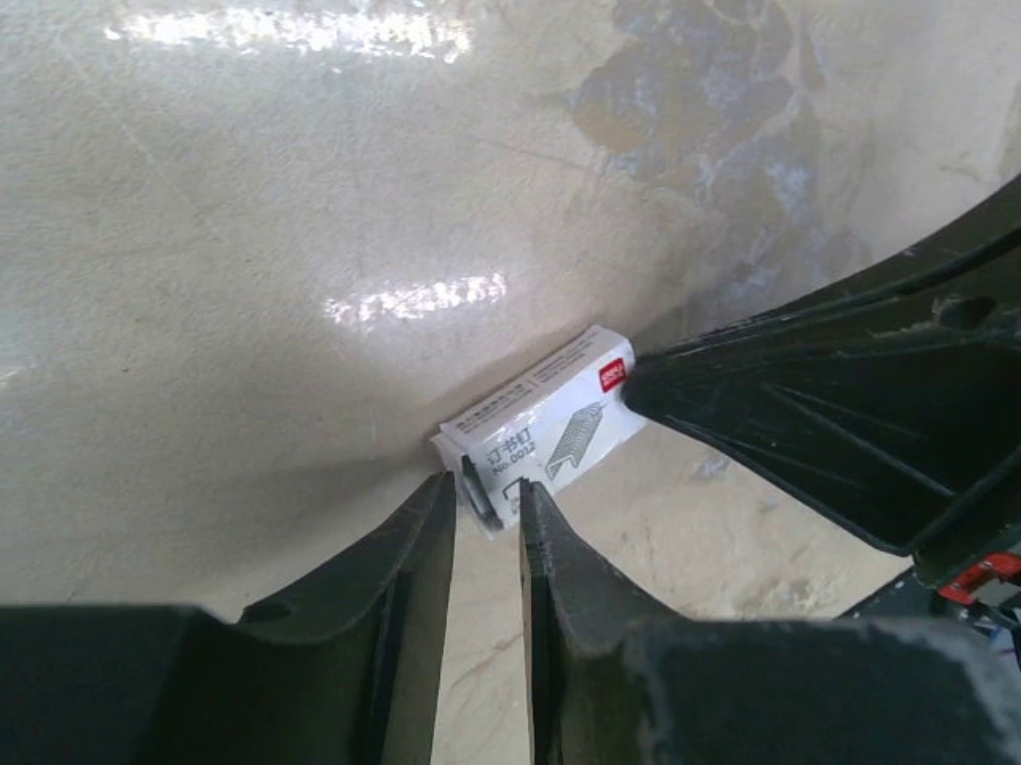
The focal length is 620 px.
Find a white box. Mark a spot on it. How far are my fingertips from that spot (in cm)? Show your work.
Where the fingertips would meet: at (486, 490), depth ≈ 14.8 cm
White box: at (554, 421), depth ≈ 16.3 cm
Ahead = object depth - fingertip depth = 16.3 - 14.8 = 1.5 cm
Right of the fingertips ≈ 1.7 cm
Down from the fingertips ≈ -1.6 cm
Straight-line distance = sqrt(ahead^2 + right^2 + down^2) = sqrt(1.5^2 + 1.7^2 + (-1.6)^2) = 2.8 cm
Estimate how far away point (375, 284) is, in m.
0.14
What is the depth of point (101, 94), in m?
0.10
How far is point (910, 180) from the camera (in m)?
0.24
